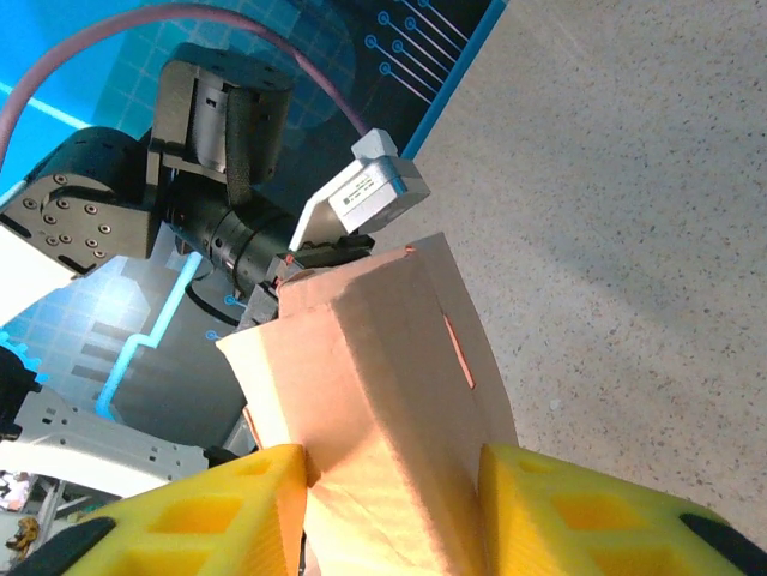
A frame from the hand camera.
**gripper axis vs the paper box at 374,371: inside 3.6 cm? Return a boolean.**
True

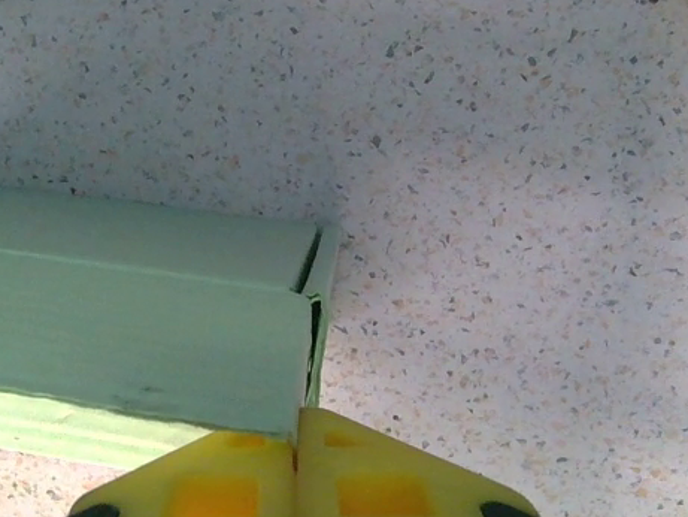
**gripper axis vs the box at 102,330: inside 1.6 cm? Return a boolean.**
False

